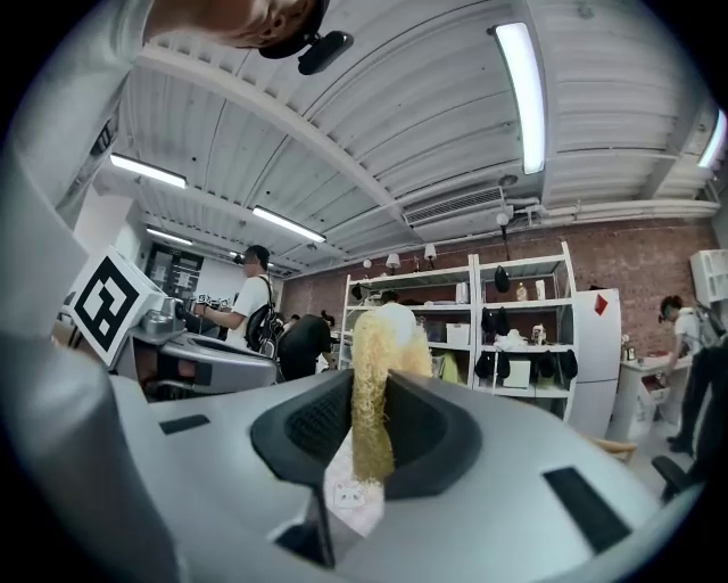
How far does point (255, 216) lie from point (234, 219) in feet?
2.56

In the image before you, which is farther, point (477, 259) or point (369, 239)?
point (369, 239)

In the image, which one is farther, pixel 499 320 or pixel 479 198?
pixel 479 198

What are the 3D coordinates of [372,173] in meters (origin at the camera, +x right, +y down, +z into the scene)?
(0.026, -1.310, 1.805)

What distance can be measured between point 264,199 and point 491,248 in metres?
3.47

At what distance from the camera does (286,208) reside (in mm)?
2495

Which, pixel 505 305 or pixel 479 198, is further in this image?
pixel 479 198

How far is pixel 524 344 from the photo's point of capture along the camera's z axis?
1262 millimetres

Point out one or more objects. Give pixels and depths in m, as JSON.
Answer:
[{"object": "sponge", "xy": [374, 393], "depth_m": 0.096}]

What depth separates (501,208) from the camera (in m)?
1.61

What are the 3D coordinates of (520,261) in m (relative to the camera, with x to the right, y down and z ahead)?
(1.497, -0.231, 1.365)

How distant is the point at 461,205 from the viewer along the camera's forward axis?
5.808ft

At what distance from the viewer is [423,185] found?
6.209ft

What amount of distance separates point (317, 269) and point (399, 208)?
3.06m

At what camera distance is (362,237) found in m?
3.35

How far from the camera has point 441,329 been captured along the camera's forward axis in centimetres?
178.5

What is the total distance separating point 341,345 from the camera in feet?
8.54

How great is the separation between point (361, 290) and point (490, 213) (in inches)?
84.92
